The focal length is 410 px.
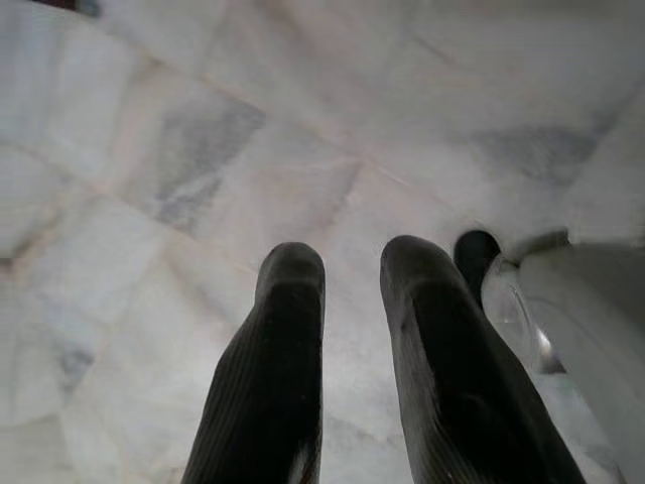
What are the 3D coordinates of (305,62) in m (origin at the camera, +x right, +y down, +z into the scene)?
(-0.033, -0.282, 0.642)

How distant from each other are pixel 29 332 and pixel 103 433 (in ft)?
0.818

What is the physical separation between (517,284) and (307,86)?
463 millimetres

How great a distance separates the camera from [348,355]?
668 mm

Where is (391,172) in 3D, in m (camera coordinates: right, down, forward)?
(0.099, -0.106, 0.632)

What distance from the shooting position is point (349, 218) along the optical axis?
65.2cm

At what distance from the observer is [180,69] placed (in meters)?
0.689

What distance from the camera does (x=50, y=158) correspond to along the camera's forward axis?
0.796 meters

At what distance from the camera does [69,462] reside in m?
0.824

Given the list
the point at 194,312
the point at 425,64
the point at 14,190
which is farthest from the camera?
the point at 14,190

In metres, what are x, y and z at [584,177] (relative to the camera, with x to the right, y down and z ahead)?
(0.366, -0.092, 0.584)

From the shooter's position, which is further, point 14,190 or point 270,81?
point 14,190

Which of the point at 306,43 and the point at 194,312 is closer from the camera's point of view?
the point at 306,43

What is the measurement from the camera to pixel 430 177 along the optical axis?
62.2 cm

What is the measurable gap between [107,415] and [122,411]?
0.037 meters

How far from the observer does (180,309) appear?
2.389 ft

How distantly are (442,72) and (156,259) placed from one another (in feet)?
1.854

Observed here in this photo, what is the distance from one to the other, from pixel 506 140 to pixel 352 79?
247mm

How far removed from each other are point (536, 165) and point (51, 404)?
38.72 inches

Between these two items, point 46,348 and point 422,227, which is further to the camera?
point 46,348

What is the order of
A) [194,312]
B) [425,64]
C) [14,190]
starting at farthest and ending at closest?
[14,190]
[194,312]
[425,64]

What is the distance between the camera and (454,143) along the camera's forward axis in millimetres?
611

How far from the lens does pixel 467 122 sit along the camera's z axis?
60.5 centimetres
